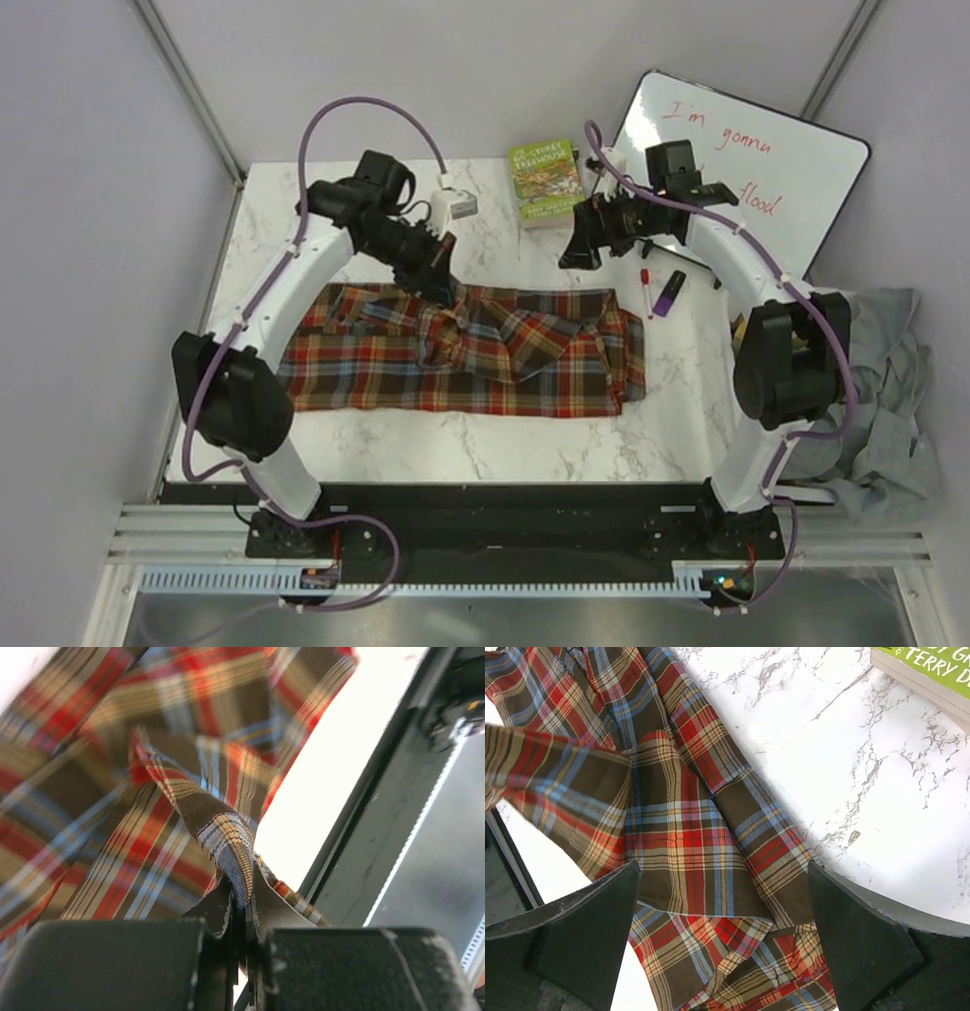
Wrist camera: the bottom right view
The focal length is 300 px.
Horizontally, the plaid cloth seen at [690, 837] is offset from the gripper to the left.
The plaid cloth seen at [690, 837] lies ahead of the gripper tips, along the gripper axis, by 11 cm.
